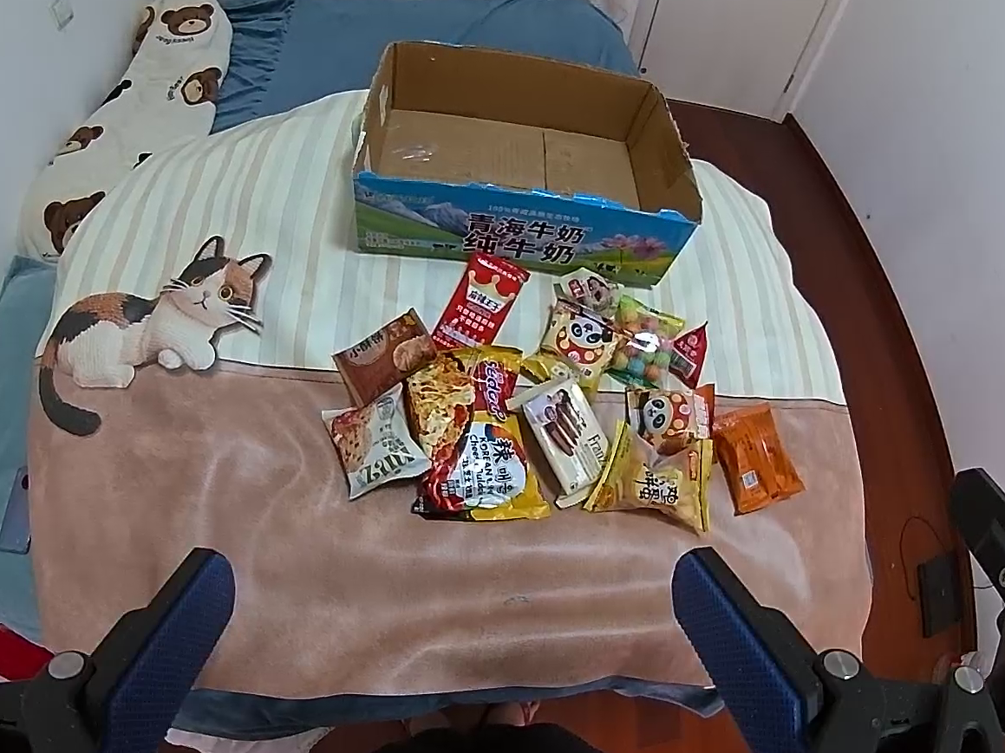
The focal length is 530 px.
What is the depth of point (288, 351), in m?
0.55
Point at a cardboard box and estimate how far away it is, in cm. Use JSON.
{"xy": [543, 165], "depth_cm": 67.5}
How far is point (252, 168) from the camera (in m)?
0.65
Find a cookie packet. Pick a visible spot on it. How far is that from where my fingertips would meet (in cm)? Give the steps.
Where the fingertips would meet: at (454, 527), depth ≈ 13.1 cm
Cookie packet: at (374, 442), depth ≈ 50.8 cm
Ahead = object depth - fingertip depth = 50.8 - 13.1 = 37.7 cm
Right of the fingertips ≈ -7.9 cm
Down from the fingertips ≈ 1.7 cm
Total distance = sqrt(ahead^2 + right^2 + down^2) = sqrt(37.7^2 + (-7.9)^2 + 1.7^2) = 38.6 cm
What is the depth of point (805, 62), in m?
1.95
